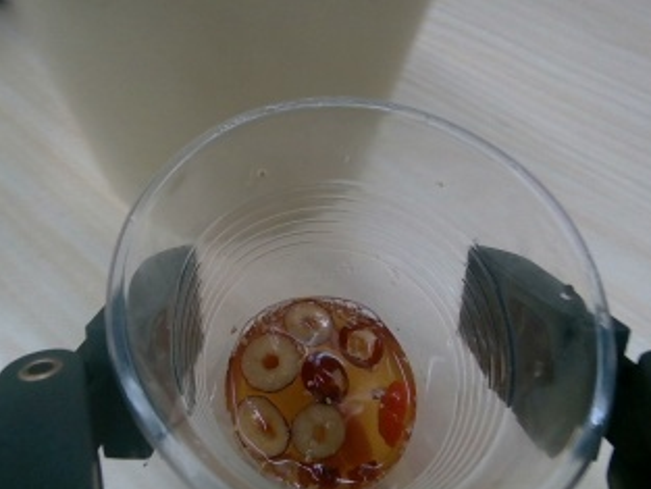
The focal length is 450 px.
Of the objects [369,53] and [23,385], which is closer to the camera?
[23,385]

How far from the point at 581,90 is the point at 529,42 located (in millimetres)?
45

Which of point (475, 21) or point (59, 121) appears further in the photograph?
point (475, 21)

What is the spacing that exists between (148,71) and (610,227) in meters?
0.207

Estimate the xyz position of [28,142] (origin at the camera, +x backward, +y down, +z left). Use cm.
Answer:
(-20.6, -4.9, 14.3)

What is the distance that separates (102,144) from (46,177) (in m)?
0.051

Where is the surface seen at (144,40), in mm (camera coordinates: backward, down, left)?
(-123, -57, 51)

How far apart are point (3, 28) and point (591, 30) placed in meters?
0.356

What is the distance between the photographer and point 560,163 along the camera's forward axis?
23.5 cm

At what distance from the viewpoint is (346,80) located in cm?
15.3

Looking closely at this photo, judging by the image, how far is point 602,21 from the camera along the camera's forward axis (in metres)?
0.302

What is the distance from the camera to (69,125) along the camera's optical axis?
214 mm

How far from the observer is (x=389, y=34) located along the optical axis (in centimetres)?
14.5

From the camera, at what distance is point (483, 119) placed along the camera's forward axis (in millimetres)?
245

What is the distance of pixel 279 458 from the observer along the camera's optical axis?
9.2 centimetres

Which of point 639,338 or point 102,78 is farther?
point 639,338

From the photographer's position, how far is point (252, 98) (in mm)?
145

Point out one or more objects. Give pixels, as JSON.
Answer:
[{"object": "clear plastic cup", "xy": [356, 309]}]
